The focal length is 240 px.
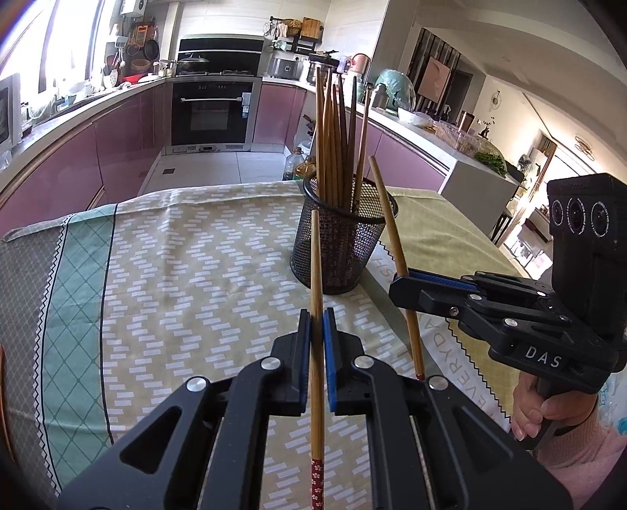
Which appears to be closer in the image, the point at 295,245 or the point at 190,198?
the point at 295,245

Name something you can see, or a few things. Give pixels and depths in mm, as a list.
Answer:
- counter [176, 255]: 226 mm
- bamboo chopstick [316, 274]: 143 mm

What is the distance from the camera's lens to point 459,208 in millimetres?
771

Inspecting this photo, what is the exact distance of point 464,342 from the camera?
22.4 centimetres

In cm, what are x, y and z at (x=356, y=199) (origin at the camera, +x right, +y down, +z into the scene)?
(4.1, -5.4, 23.2)

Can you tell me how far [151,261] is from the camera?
20.9cm

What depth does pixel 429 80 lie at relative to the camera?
8.401 feet

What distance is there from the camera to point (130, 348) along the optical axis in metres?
0.144

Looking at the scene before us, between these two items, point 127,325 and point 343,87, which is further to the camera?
point 343,87

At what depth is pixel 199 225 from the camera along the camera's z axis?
26.5cm

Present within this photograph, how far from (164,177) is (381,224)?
77.70 inches

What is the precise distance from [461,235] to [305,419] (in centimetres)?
41.7

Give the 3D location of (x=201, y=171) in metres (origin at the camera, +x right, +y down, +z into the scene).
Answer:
(-0.932, -0.677, 1.749)

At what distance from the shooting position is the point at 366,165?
1087mm

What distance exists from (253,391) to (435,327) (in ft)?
0.755

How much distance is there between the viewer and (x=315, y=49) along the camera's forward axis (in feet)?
6.447

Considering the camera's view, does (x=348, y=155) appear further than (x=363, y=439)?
Yes

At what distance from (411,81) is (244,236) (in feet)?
11.691
